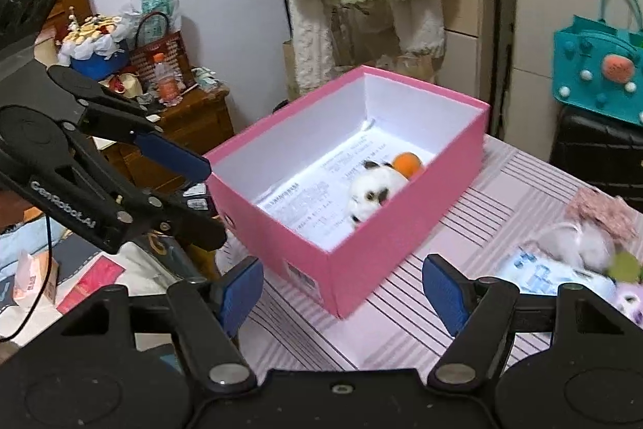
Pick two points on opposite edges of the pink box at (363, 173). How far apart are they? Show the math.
True span ≈ 23.4 cm
Edges: (293, 102), (426, 236)
Span in pixels = √((426 - 293)² + (236 - 102)²) = 189 px
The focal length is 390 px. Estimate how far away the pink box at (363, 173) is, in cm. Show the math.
Depth = focal length × true span / span in pixels = 390 × 23.4 / 189 = 48.3 cm
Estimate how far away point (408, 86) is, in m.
0.511
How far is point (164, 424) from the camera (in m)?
0.043
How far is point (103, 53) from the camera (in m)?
0.971
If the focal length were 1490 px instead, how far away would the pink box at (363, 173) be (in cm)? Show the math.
Depth = focal length × true span / span in pixels = 1490 × 23.4 / 189 = 184.5 cm
